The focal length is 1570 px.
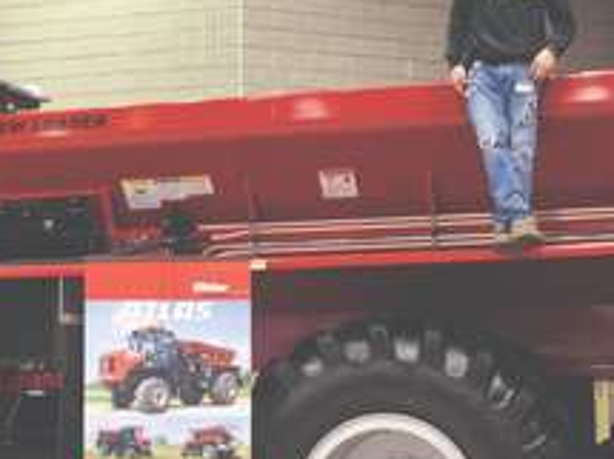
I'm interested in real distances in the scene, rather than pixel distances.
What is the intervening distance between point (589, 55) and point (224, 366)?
11.6m

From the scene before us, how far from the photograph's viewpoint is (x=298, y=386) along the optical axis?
6622mm

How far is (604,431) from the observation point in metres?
8.37

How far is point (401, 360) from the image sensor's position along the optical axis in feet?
21.3

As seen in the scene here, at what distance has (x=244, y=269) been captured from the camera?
21.4 feet

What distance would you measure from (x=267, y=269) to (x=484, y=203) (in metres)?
1.00

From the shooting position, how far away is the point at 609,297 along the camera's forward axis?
274 inches

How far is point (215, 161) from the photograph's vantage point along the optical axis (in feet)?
22.7

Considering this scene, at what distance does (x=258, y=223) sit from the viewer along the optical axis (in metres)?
7.09

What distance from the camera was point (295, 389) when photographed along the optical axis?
6.62 metres

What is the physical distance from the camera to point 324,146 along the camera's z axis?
22.2 feet

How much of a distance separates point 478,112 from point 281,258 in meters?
1.06

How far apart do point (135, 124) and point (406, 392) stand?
1.65 m

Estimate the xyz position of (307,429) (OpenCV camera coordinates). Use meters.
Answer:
(0.00, 0.83, 6.58)

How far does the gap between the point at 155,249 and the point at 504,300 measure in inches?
61.9

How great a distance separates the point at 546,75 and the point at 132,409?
7.12ft

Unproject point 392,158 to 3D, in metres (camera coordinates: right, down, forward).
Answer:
(0.36, -0.31, 6.79)

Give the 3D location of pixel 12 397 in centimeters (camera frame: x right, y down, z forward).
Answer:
(-157, 90, 831)
